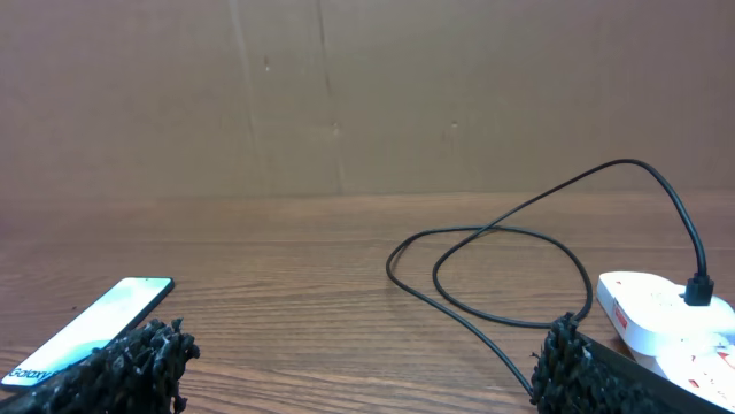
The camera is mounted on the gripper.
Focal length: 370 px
Assuming identical actual sizes, which would cover more pixels: the plug or the phone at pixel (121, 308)? -> the plug
Moving straight at a fixed speed, which of the phone or the plug would take the camera fewer seconds to touch? -> the plug
For someone facing the camera, would it be right to tell them the plug is on their left compared to the phone? -> yes
Excluding the object nearer the right edge of the view, which one remains, the phone or the plug? -> the phone
